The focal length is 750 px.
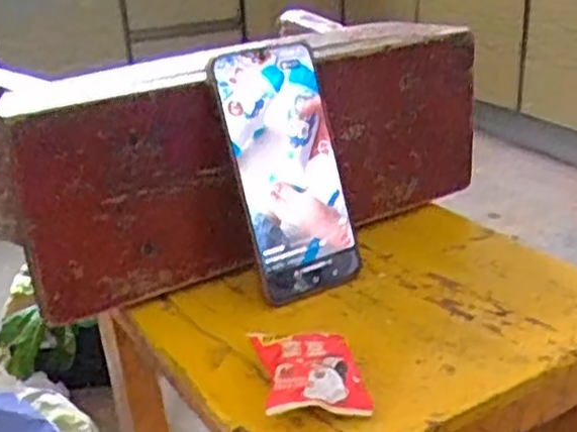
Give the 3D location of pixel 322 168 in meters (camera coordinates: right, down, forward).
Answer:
(0.023, -0.033, 0.507)

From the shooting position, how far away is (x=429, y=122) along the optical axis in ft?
1.96

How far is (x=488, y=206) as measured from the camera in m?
2.66

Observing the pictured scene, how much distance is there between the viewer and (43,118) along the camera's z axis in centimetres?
41.8

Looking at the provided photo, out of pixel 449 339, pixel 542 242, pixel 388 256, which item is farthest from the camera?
pixel 542 242

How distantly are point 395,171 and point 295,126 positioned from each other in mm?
166

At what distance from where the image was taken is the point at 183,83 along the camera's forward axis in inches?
18.40

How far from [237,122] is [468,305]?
190 mm

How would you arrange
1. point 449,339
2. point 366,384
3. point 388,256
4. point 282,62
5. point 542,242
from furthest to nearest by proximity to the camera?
point 542,242 > point 388,256 > point 282,62 > point 449,339 > point 366,384

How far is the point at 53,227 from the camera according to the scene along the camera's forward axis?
0.44m

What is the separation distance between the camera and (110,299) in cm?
46.8

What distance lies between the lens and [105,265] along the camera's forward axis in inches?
18.25

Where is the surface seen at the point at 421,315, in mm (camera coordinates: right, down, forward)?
(84, 63, 468)

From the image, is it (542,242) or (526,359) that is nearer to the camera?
(526,359)

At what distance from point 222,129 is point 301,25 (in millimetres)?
350

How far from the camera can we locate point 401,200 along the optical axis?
0.61 metres

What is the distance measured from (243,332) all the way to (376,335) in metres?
0.08

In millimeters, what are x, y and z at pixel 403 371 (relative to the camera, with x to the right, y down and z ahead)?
(63, 86, 408)

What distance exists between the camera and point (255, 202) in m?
0.47

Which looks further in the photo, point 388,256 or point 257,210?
point 388,256

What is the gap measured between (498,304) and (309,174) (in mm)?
150

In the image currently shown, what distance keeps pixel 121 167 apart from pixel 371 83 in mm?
212

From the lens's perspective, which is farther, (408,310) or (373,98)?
(373,98)
